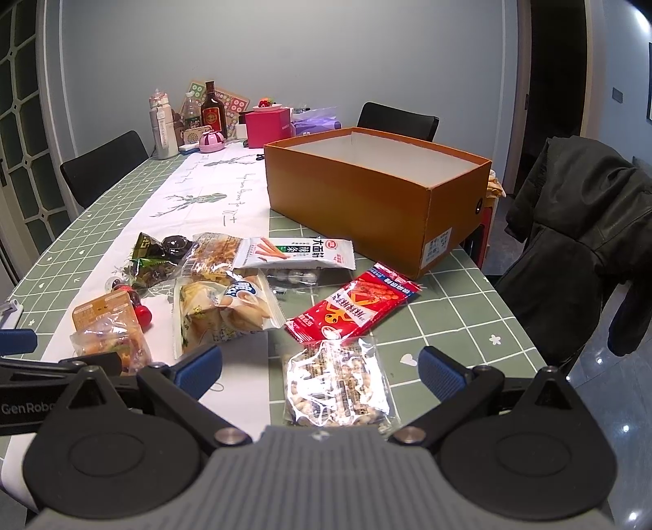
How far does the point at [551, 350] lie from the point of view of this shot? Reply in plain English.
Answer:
Depth: 0.548 meters.
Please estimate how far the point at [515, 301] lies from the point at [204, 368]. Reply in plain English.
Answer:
Estimated: 0.689 meters.
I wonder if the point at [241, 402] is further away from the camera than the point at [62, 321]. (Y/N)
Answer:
N
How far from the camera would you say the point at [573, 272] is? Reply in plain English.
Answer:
Somewhere near 0.487 meters.
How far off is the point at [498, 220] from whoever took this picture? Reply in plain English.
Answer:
Approximately 2.035 meters.
